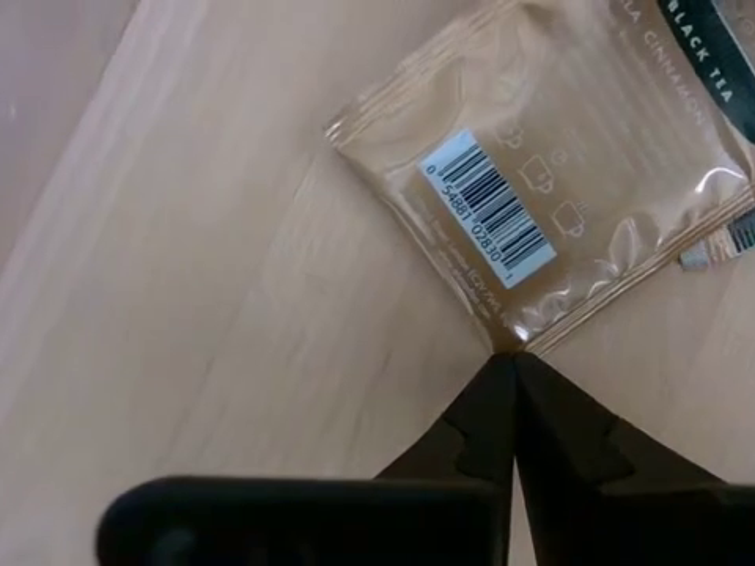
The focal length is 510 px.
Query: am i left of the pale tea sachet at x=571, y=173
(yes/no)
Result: yes
